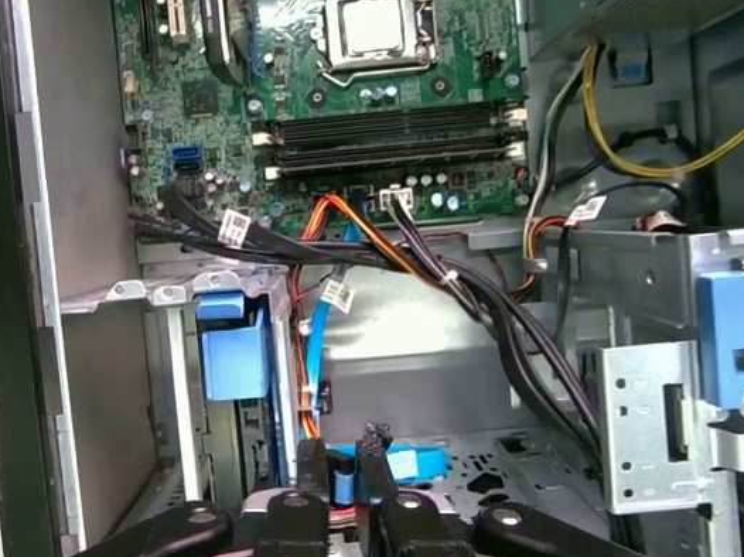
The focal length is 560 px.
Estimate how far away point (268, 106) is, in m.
0.342
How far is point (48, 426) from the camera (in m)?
0.197
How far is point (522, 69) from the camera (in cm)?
34.6
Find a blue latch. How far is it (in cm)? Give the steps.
Position in the image: (231, 324)
Edge pixels: (229, 293), (237, 399)
Span in pixels = sqrt((237 - 229)^2 + (399 - 293)^2) = 106 px
True span ≈ 4.0 cm
Depth = focal length * true span / span in pixels = 560 * 4.0 / 106 = 21.1 cm
